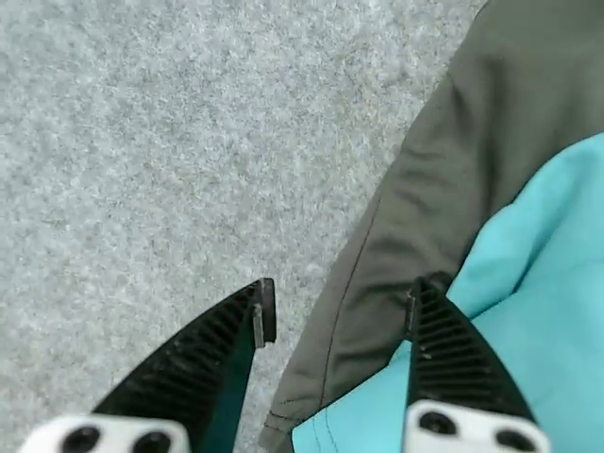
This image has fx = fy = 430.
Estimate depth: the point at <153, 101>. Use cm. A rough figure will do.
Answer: 20 cm.
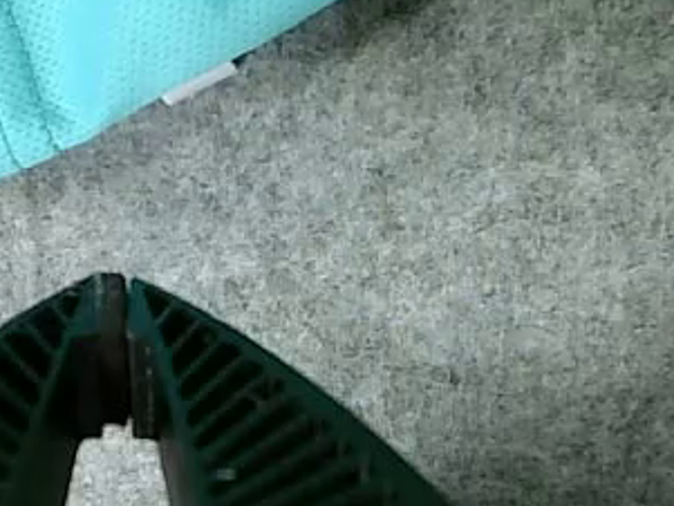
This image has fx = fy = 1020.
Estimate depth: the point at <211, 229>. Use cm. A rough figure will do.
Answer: 18 cm.
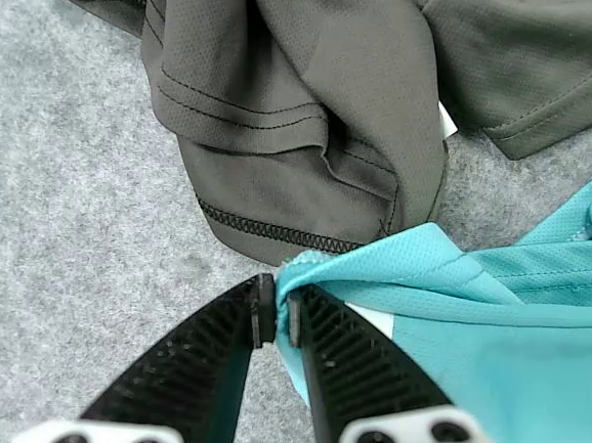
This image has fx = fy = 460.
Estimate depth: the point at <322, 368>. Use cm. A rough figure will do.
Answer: 10 cm.
